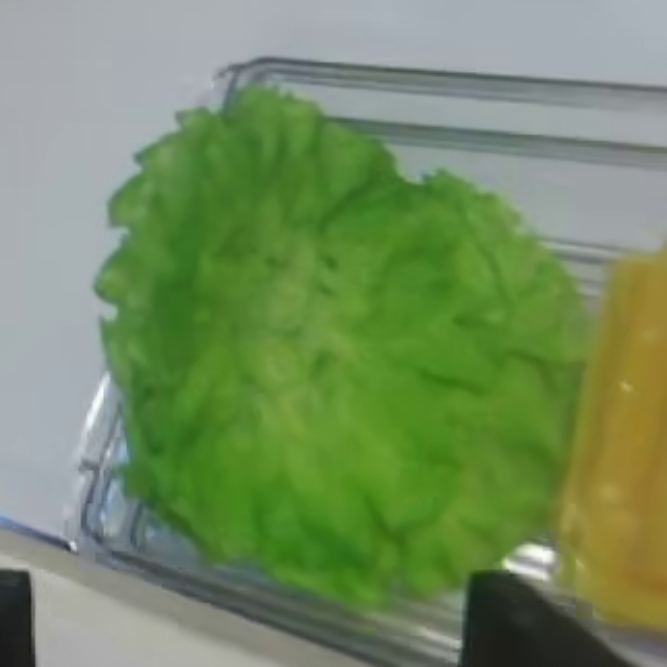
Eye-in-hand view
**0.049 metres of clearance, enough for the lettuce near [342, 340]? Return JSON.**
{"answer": false}

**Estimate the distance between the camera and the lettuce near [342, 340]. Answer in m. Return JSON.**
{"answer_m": 0.263}

